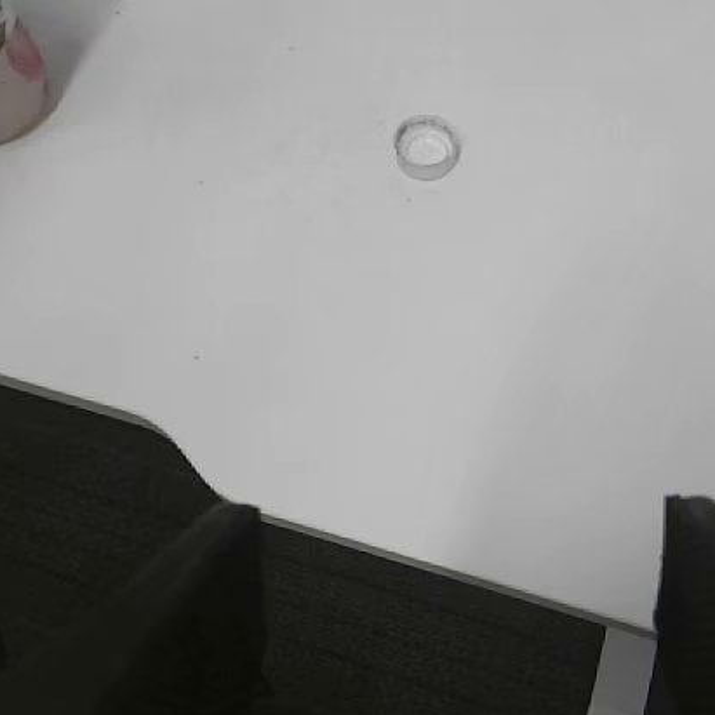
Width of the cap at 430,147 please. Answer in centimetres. roughly 3.2 centimetres
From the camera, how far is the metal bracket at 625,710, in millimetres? roughly 933 millimetres
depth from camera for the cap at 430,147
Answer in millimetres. roughly 412 millimetres
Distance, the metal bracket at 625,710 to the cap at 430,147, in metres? roughly 0.724 metres
